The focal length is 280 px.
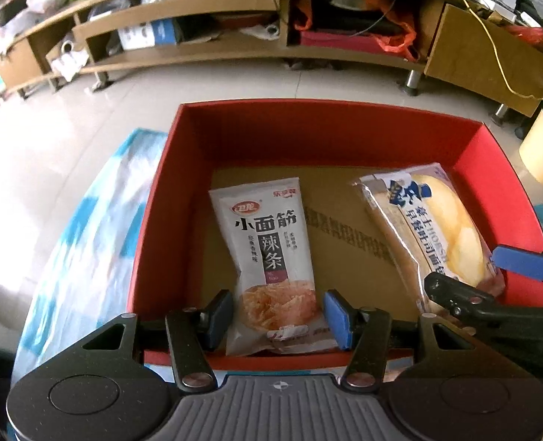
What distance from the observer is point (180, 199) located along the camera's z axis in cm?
18.7

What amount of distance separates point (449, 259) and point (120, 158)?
33.0 centimetres

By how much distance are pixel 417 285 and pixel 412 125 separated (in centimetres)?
13.5

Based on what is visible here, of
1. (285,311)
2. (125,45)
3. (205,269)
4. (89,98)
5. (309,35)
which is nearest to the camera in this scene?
(285,311)

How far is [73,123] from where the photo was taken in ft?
2.516

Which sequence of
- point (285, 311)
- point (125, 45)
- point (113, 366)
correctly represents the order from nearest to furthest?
point (113, 366) < point (285, 311) < point (125, 45)

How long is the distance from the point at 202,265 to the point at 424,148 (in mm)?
220

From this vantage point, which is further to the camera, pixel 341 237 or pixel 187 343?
pixel 341 237

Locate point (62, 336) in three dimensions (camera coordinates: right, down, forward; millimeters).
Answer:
(-181, 96, 172)

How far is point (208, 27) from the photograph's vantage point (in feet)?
2.494

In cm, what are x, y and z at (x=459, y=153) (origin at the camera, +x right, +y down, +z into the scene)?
(18.9, -7.0, 22.8)

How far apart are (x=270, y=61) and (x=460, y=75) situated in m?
0.611

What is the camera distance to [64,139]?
0.730 metres

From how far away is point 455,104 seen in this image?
75.0 cm

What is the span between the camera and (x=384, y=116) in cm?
20.4

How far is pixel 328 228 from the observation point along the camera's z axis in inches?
8.14

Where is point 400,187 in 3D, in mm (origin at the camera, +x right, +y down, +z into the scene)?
(105, -28, 210)

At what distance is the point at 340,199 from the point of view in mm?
221

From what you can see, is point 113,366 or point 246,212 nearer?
point 113,366

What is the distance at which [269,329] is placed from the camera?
15.3 cm

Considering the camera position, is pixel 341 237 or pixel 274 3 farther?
pixel 274 3

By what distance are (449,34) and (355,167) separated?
621mm

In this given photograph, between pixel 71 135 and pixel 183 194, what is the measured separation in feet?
2.869
